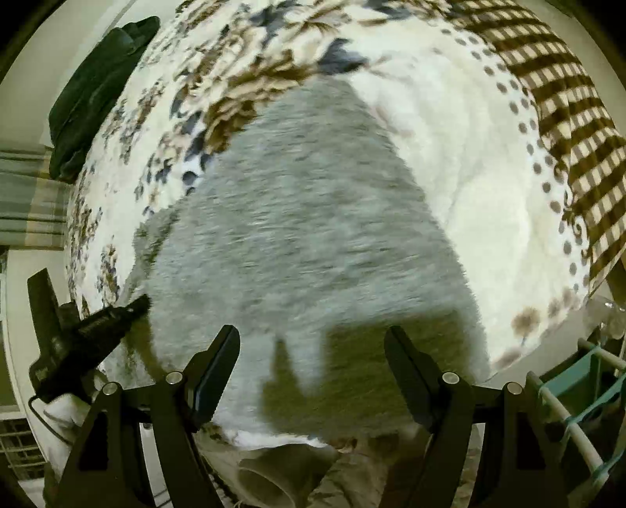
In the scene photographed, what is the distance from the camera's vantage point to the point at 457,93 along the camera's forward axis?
0.428 feet

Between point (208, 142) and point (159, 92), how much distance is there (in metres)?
0.334

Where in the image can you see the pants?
(313, 218)

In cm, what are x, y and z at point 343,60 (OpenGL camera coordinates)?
(3.2, 20.0, -17.0)

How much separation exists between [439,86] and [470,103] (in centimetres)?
2.9

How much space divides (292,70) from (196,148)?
154 millimetres

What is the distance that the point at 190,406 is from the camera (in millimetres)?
62

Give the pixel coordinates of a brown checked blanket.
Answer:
[563,97]

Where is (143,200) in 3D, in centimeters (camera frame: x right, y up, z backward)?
(-28.2, 10.9, -32.4)

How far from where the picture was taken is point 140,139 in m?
0.360

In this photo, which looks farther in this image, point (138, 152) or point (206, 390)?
point (138, 152)

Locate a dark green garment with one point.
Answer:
(93, 93)

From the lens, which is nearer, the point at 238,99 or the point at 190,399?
the point at 190,399

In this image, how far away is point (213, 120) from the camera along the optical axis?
9.77 inches

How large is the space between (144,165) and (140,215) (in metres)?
0.104

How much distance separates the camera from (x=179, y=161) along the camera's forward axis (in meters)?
0.275

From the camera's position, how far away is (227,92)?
240 millimetres

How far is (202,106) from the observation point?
26.3 centimetres

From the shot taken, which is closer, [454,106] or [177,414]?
[177,414]

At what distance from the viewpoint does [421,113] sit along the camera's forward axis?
0.148 m
